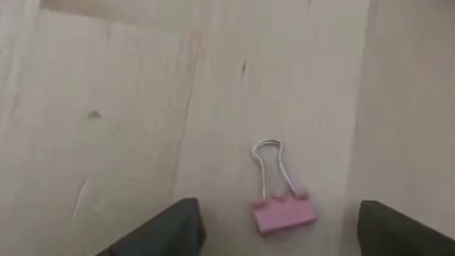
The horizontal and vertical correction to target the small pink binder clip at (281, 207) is 0 mm right and 7 mm up.
